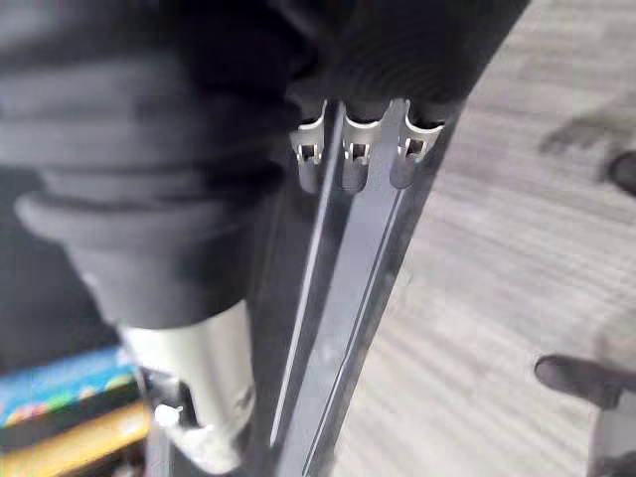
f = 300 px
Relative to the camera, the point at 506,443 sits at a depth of 599 mm.
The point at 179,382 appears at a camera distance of 132 mm.
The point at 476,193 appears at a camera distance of 583 mm.
